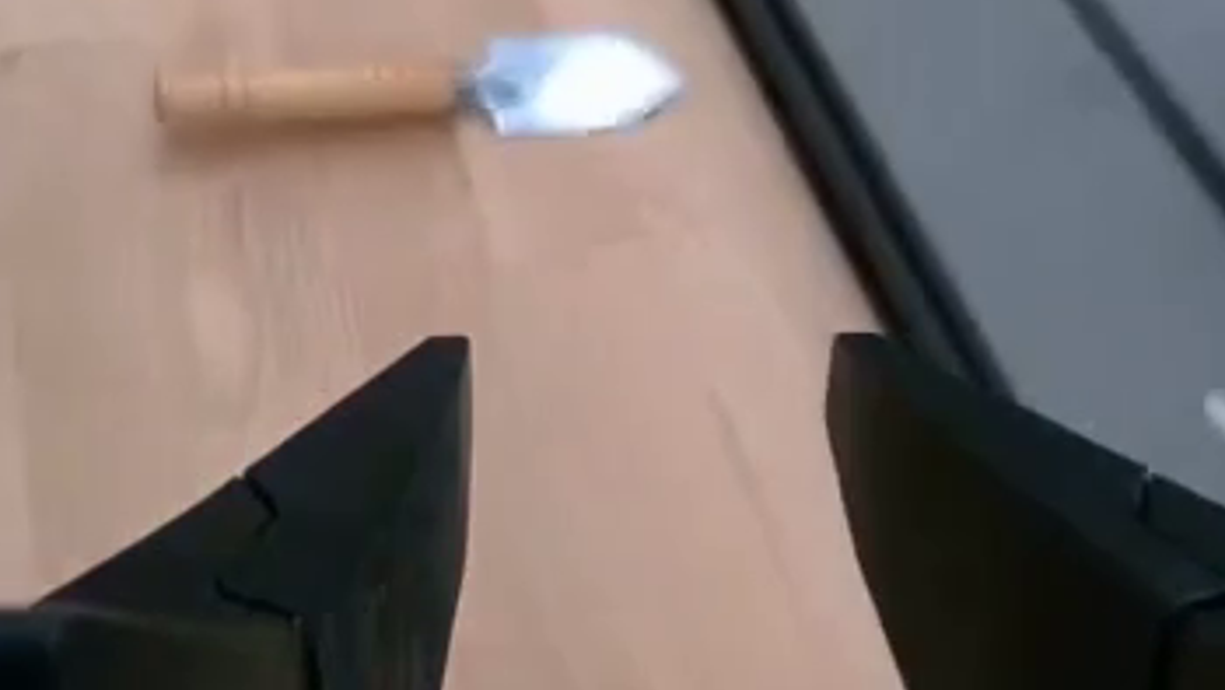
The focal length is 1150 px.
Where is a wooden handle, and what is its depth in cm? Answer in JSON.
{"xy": [379, 92], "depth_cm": 37.0}
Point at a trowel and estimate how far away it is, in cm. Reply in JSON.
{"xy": [558, 85], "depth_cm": 39.2}
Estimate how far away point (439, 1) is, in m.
0.415
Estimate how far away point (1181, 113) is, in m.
1.742
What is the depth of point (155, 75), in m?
0.377
